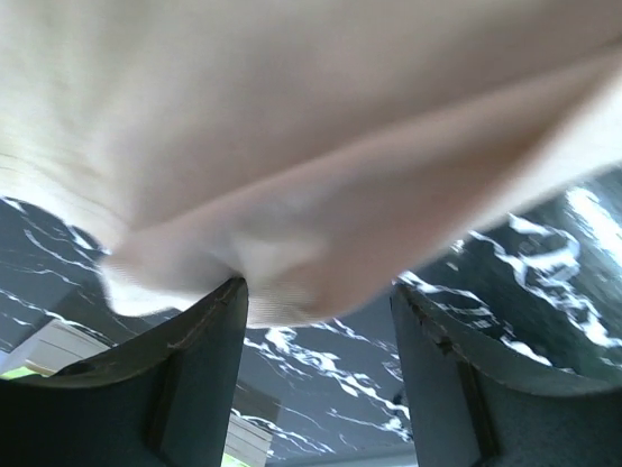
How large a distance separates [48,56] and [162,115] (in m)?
0.037

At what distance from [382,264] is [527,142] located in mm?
69

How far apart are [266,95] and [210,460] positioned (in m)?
0.102

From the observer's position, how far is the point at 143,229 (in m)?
0.181

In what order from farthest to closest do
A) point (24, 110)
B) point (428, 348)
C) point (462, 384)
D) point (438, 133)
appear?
point (24, 110)
point (438, 133)
point (428, 348)
point (462, 384)

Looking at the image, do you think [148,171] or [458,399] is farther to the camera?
[148,171]

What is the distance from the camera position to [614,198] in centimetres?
13.5

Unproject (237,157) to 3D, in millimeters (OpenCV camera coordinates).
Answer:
(-25, -26, 153)

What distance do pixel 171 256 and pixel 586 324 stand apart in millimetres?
177

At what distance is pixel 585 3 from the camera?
10.0cm

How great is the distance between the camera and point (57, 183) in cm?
16.8

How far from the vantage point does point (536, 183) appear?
0.443 feet

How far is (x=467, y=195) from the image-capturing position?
0.468ft

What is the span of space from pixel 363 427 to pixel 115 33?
290 millimetres

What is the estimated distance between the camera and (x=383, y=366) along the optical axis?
0.805ft

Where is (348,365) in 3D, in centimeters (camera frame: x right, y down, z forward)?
(2.2, 7.6, 25.3)

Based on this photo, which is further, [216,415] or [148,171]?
[148,171]

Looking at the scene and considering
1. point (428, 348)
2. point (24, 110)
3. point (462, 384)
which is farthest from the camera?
point (24, 110)

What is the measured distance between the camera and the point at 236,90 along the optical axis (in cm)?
13.7

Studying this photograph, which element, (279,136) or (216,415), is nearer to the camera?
(216,415)

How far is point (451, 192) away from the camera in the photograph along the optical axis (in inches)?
5.62

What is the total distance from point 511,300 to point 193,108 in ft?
0.479

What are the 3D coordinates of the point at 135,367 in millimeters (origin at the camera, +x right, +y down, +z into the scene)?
(-29, 22, 73)
